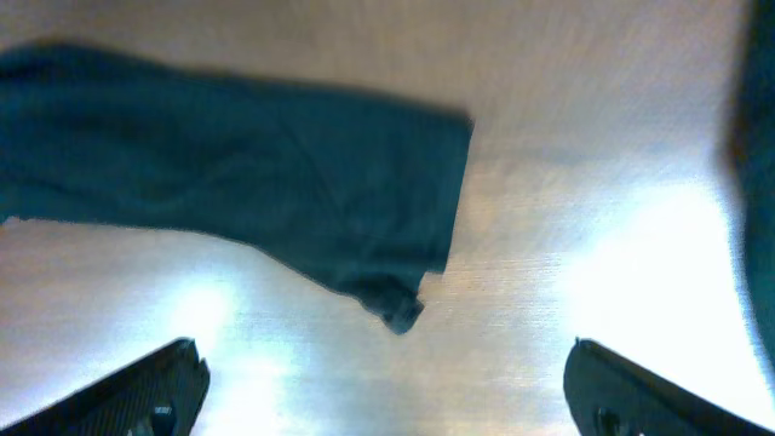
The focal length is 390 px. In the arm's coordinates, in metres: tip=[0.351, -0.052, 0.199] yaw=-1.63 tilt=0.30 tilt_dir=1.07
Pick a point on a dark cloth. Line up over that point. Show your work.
Dark cloth: pixel (310, 171)
Spot straight below the gripper: (463, 183)
Gap right in the image: about -0.121 m
Gap up in the image: about 0.002 m
Image right, in the arm's axes = (cos(yaw), sin(yaw)) = (cos(-1.63), sin(-1.63)) = (-0.059, -0.998)
Image up, in the arm's axes = (-sin(yaw), cos(yaw)) = (0.998, -0.059)
Move = gap right * image right + gap up * image up = -0.121 * (-0.059, -0.998) + 0.002 * (0.998, -0.059) = (0.009, 0.121) m
New position = tip + move = (0.351, -0.052) + (0.009, 0.121) = (0.360, 0.069) m
Distance to move = sqrt(0.009^2 + 0.121^2) = 0.121 m
Lined up before moving (within 0.02 m)? 0.121 >= 0.02, so no
